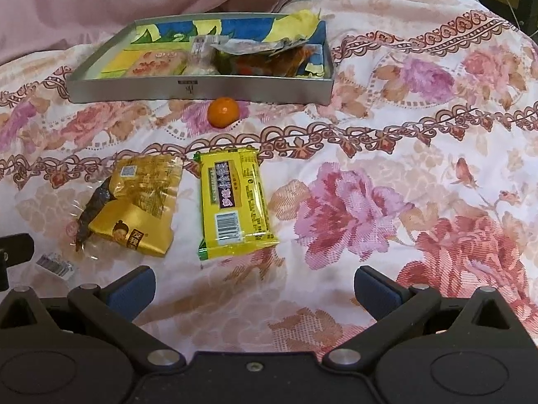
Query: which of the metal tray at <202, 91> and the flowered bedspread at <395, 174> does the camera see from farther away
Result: the metal tray
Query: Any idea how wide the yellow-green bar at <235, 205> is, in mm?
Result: around 49 mm
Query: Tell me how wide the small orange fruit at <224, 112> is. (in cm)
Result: around 3.6 cm
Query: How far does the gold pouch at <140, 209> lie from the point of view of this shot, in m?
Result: around 0.215 m
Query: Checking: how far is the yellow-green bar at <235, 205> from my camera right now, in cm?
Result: around 23.4 cm
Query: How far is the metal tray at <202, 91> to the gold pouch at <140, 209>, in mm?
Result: around 182 mm
